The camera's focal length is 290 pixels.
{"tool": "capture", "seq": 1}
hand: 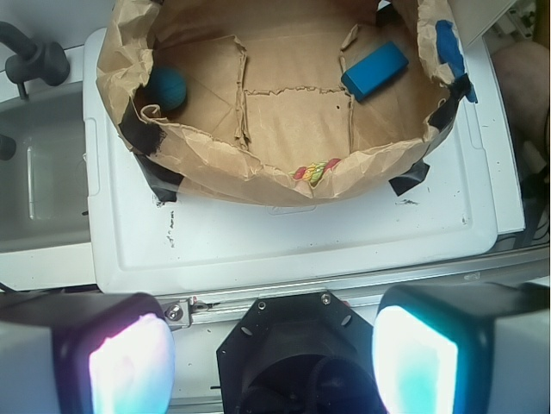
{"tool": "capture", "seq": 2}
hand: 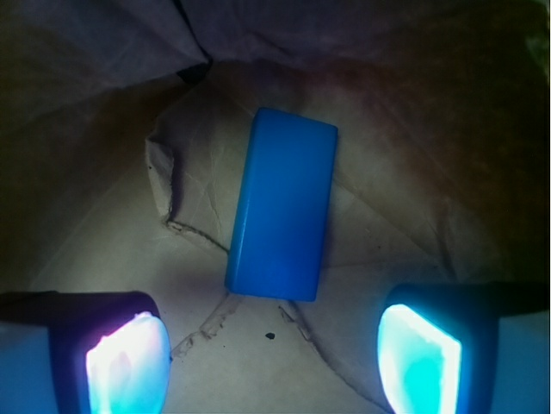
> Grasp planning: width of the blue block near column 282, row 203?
Approximately 0.030 m
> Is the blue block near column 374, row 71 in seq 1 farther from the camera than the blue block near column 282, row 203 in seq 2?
Yes
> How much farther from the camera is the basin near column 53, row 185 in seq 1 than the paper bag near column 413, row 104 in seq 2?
0.211 m
